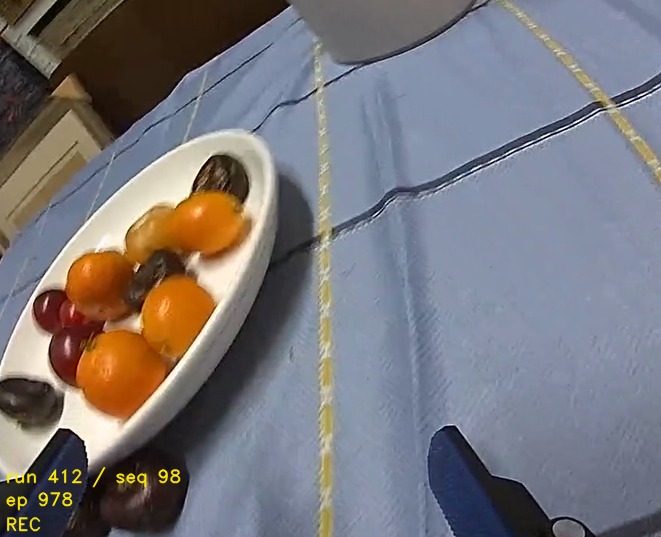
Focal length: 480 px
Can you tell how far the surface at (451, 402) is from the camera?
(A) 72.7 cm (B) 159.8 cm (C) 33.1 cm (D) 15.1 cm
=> D
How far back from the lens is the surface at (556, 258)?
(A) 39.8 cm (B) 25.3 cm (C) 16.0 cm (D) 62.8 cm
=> C
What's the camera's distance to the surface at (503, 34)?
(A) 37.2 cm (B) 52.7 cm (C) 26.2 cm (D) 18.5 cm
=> C
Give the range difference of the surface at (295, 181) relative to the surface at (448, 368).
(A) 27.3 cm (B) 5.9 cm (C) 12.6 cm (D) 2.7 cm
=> C
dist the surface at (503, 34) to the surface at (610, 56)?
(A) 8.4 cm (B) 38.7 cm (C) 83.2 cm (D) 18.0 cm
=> A
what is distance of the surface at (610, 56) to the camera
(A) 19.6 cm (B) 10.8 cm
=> A
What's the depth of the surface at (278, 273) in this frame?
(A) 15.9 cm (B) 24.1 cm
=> B
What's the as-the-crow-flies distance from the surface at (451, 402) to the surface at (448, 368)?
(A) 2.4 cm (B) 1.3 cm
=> B
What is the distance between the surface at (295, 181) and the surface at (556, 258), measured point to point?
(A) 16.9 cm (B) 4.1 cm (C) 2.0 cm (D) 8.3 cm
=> A
